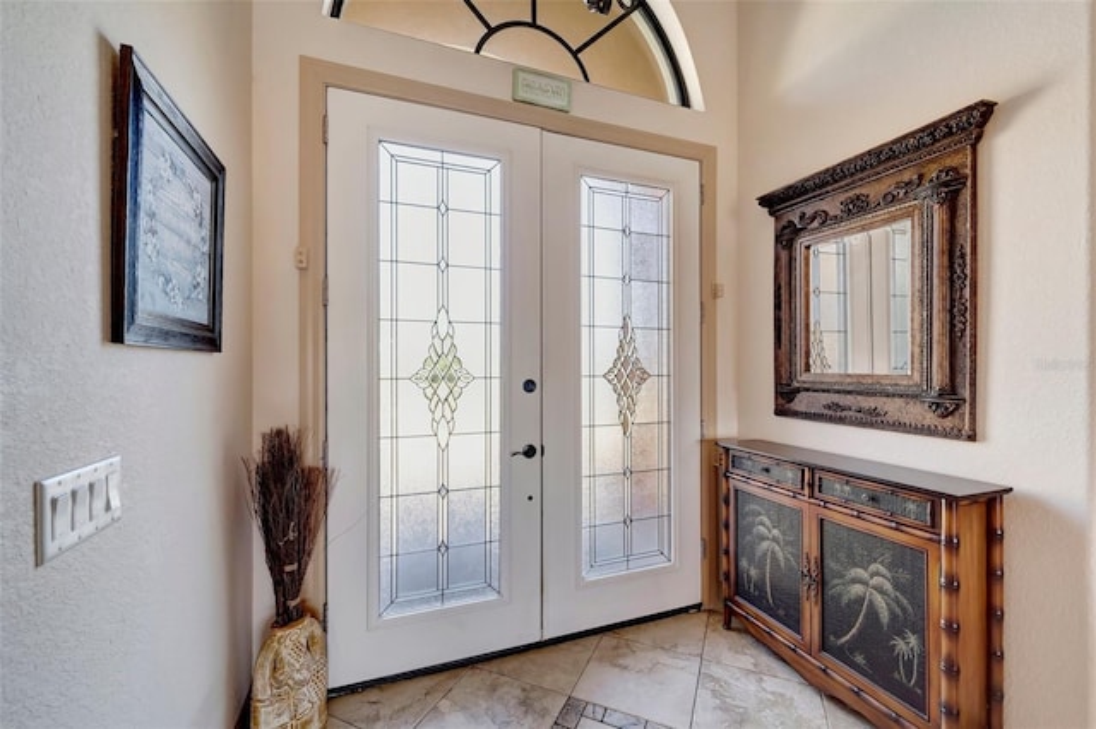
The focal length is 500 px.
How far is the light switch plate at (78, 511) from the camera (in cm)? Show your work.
Edges: (120, 456), (37, 566)
True size ≈ 23.9 cm
Apparent size = √((120 - 37)² + (566 - 456)²) = 138 px
Depth = focal length · true size / apparent size = 500 · 23.9 / 138 = 86.6 cm
